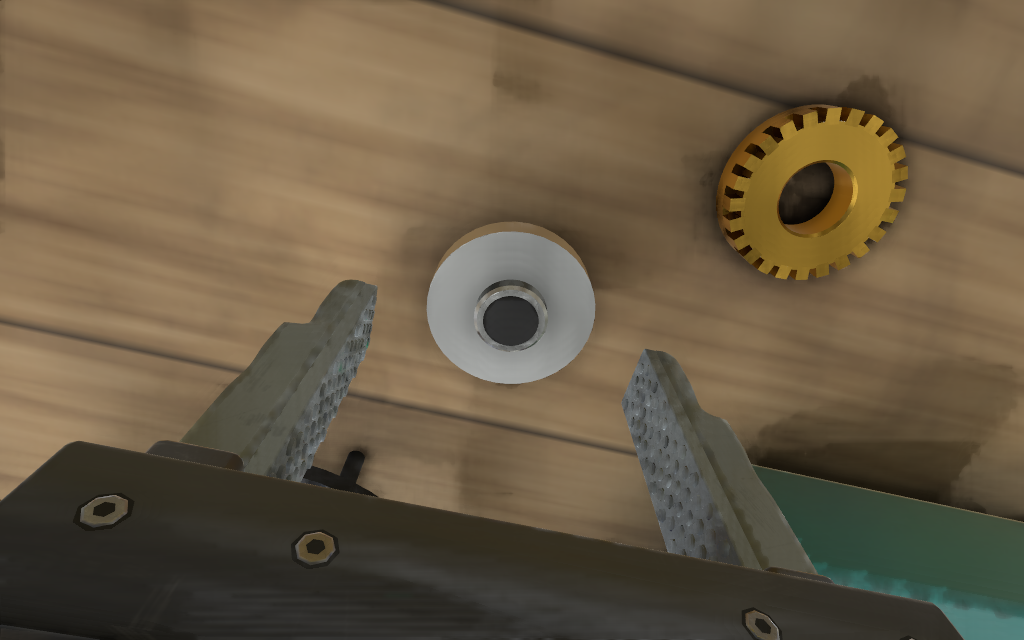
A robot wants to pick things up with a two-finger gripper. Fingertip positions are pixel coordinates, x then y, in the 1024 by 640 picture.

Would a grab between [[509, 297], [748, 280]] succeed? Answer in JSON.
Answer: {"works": false, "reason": "finger_hits_object"}

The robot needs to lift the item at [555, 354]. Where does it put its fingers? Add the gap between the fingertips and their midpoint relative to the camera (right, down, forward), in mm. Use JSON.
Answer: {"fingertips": [[407, 282], [613, 285]], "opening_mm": 77, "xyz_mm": [-1, -13, 198]}

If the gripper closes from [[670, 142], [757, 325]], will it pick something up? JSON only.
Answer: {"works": false, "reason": "slips"}

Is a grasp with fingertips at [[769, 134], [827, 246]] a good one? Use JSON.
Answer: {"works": false, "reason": "too_narrow"}

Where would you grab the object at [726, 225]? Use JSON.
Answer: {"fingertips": [[738, 286], [878, 78]]}

